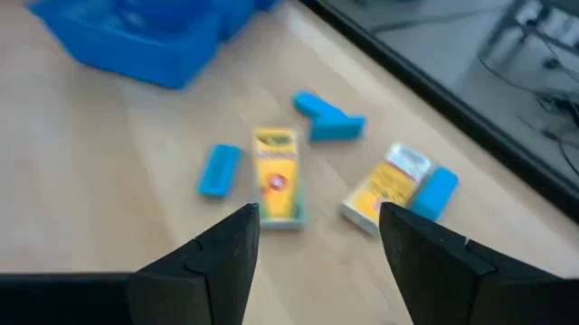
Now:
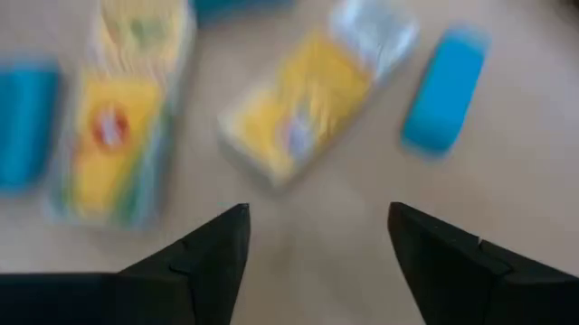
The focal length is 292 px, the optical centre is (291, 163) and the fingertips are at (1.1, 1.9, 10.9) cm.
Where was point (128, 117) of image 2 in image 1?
[283, 175]
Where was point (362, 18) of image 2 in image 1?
[405, 154]
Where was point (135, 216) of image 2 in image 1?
[300, 218]
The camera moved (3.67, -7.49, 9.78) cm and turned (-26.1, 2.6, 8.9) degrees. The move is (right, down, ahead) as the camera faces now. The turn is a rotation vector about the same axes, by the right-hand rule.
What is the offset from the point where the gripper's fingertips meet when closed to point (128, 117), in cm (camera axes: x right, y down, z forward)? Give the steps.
In image 1: (283, 175)
Lens distortion: small
With the camera's turn undone = (283, 175) rotated by (26.1, -2.6, -8.9) degrees = (259, 37)
Parallax in x = 259 - 128 = 131 px
Pixels from centre = 259 - 291 = -32 px
Depth = (focal length * move right - pixels from centre * move ahead) / parallax = (292 * 3.67 - (-32) * 9.78) / 131 = (1071.64 - (-312.96)) / 131 = 1384.6 / 131 = 10.6 cm
Right of the camera = (x - centre x) * depth / focal length = (128 - 291) * 10.6 / 292 = -5.9 cm
Down from the camera = (y - centre y) * depth / focal length = (117 - 163) * 10.6 / 292 = -1.7 cm
From the fingertips = (right, down, depth) - fingertips = (-5.9, -1.7, 10.6) - (1.1, 1.9, 10.9) = (-7.0, -3.6, -0.3) cm
Would closing now pinch that exact spot? no
